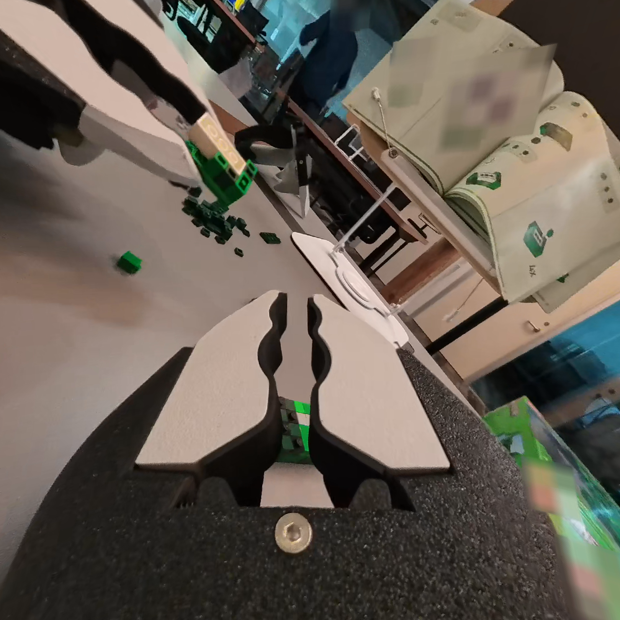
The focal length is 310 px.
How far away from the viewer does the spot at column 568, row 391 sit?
128.3 in
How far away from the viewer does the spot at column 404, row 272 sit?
98.7 in
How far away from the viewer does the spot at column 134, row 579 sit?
1.6 in
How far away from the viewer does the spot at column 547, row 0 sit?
15.1 in
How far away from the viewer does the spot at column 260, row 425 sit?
2.7 in
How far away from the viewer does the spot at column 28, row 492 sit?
3.7 in
